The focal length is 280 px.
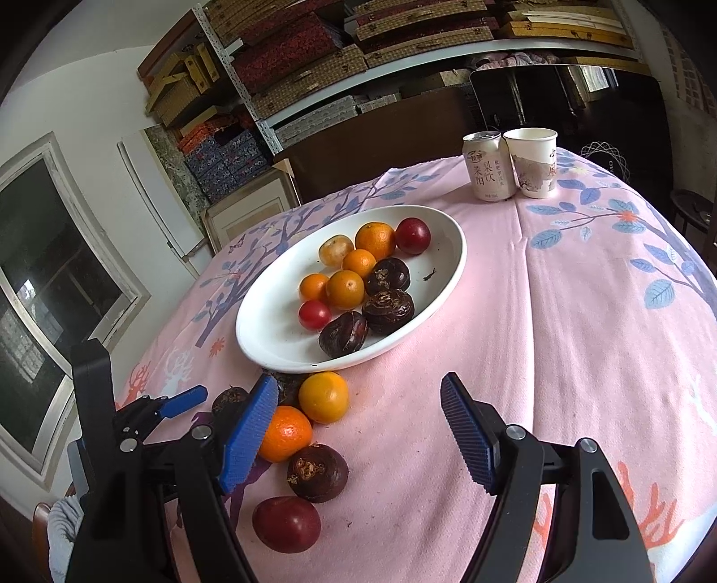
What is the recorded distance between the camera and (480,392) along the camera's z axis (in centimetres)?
16.1

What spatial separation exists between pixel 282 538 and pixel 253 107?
1.409 m

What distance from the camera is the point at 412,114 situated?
2.873 feet

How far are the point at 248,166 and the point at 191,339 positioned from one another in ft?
3.975

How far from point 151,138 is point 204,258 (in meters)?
0.836

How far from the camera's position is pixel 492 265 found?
0.784 feet

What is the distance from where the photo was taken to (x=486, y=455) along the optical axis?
0.215ft

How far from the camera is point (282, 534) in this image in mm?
110

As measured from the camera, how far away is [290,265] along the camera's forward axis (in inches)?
14.48

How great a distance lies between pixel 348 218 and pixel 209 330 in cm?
27.0

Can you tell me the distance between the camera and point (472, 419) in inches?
3.15

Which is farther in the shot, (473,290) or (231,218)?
(231,218)

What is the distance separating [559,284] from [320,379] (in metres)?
0.204

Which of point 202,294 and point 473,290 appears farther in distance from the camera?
point 202,294

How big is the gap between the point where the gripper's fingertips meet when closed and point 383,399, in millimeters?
71

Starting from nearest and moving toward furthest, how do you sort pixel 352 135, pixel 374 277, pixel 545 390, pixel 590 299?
pixel 545 390 → pixel 590 299 → pixel 374 277 → pixel 352 135

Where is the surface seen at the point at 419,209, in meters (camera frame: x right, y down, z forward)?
(0.071, -0.116, 0.313)

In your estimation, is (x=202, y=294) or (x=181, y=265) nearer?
(x=202, y=294)

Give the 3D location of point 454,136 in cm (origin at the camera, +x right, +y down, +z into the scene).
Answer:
(36.5, -66.0, 88.7)

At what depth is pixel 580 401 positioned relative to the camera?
119 mm

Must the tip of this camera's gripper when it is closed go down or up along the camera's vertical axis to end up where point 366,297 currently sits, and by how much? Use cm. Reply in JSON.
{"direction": "up", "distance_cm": 4.5}

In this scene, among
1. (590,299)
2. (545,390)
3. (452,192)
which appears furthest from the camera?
(452,192)

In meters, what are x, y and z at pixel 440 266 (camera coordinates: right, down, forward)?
(0.076, -0.038, 0.255)

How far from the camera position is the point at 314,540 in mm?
116

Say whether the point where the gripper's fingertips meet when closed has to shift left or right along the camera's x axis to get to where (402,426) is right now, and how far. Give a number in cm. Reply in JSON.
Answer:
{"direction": "right", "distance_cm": 2.7}

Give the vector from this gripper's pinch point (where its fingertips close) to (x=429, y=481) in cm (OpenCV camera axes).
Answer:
(3.9, 6.6, 0.5)
